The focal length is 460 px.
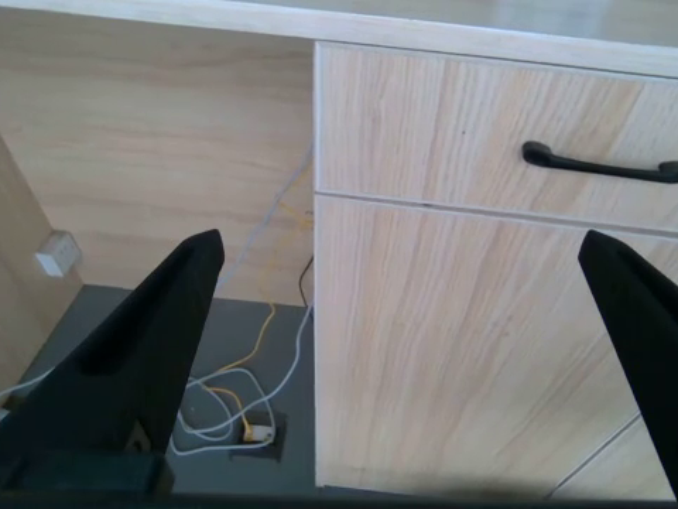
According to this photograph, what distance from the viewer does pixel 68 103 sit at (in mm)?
943

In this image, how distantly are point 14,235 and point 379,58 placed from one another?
1.071 metres

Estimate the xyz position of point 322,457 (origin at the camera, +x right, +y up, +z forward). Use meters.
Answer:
(-0.026, -0.349, 0.808)

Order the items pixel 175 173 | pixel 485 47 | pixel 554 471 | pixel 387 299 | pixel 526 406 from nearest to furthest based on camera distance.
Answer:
pixel 485 47
pixel 387 299
pixel 526 406
pixel 554 471
pixel 175 173

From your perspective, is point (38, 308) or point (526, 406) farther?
point (38, 308)

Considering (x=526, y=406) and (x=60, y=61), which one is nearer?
(x=526, y=406)

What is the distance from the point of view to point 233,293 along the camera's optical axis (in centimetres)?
128.2

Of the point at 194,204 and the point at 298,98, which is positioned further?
the point at 194,204

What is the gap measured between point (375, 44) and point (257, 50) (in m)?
0.576

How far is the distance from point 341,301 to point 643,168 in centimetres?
29.1

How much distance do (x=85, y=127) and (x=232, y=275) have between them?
45.8 centimetres

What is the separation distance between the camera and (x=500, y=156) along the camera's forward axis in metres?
0.340

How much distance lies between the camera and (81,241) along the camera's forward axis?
1217mm

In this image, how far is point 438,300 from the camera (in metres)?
0.465

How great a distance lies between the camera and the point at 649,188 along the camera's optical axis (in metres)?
0.343

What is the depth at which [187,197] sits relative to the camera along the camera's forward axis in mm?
1067

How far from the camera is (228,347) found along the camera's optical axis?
46.98 inches

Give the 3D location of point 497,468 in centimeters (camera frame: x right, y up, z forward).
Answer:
(26.1, -35.2, 75.3)

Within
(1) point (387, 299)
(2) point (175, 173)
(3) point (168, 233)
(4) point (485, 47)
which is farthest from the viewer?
(3) point (168, 233)

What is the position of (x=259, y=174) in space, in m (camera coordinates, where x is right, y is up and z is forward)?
(-0.163, 0.163, 0.996)

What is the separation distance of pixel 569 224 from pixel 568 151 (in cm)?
7.1

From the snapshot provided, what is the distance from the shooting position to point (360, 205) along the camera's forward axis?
1.279ft

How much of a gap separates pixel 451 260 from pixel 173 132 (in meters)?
0.723
